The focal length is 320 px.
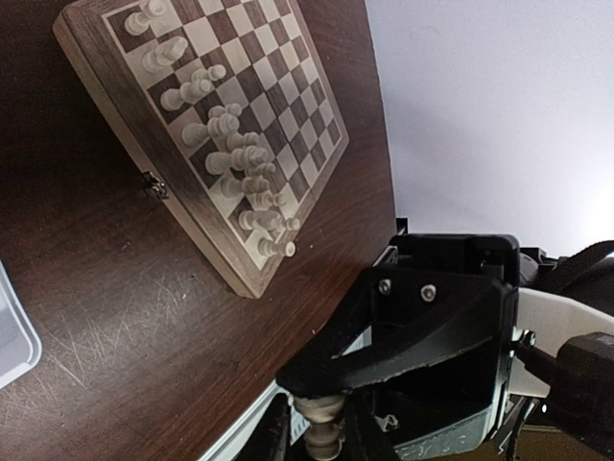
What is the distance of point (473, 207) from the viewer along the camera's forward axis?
2.354ft

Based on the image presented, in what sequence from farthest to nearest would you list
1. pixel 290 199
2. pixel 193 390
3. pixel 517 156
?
pixel 517 156
pixel 290 199
pixel 193 390

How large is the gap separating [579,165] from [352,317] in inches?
29.58

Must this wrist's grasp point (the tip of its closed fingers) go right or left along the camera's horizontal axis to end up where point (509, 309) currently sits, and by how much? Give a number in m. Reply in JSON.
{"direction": "right", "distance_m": 0.074}

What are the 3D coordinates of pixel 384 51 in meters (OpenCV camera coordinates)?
(0.167, -0.460, 0.686)

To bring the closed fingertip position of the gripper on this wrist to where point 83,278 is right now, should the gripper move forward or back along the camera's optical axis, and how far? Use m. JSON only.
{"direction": "forward", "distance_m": 0.084}

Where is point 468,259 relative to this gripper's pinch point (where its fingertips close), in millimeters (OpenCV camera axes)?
(66, -44, 38)

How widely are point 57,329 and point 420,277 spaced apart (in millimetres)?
215

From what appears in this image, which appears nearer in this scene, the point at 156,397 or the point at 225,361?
the point at 156,397

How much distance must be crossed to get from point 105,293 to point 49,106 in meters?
0.132

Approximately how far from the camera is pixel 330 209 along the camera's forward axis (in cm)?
47.1

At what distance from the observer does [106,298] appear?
19.2cm

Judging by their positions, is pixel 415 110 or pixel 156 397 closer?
pixel 156 397

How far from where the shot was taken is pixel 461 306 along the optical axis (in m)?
0.096

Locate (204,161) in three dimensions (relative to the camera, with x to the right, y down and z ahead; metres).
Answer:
(-0.087, -0.061, 0.238)

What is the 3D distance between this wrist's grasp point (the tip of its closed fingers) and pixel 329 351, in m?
0.019

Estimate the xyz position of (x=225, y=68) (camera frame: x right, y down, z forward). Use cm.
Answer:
(-7.8, -14.8, 24.6)

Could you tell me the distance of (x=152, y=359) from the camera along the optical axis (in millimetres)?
222

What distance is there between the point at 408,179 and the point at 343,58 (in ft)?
1.203

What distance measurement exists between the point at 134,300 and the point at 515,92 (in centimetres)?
77.5

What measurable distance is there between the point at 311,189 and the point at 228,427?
0.925 feet

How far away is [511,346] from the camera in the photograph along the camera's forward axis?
0.379 feet

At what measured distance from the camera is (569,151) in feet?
1.811

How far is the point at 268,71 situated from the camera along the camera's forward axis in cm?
29.5

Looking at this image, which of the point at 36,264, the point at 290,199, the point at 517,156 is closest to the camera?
the point at 36,264

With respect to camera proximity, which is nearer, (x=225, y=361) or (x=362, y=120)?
(x=225, y=361)

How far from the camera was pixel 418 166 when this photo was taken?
2.460ft
